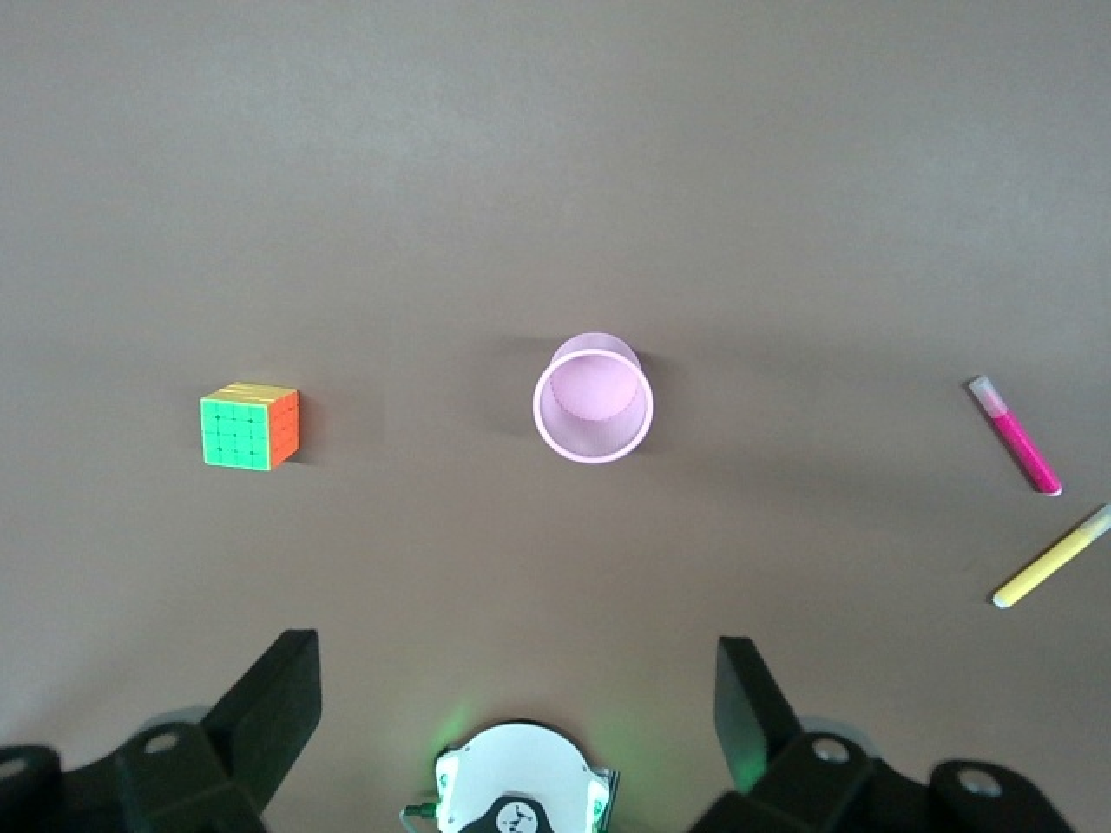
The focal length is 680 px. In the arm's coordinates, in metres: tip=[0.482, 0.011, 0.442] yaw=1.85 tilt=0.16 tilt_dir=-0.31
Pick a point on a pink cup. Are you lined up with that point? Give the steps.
Pink cup: pixel (591, 400)
Where the gripper would land: (592, 384)
Gap right in the image ≈ -0.002 m
Gap up in the image ≈ -0.013 m
Image right, in the arm's axes = (cos(yaw), sin(yaw)) = (cos(1.85), sin(1.85)) = (-0.276, 0.961)
Image up, in the arm's axes = (-sin(yaw), cos(yaw)) = (-0.961, -0.276)
Move = gap right × image right + gap up × image up = -0.002 × (-0.276, 0.961) + (-0.013) × (-0.961, -0.276) = (0.013, 0.002) m
New position = tip + move = (0.482, 0.011) + (0.013, 0.002) = (0.495, 0.013) m
Length of the move = √(0.013² + 0.002²) = 0.013 m
Lined up (within 0.02 m)? 0.013 < 0.02, so yes
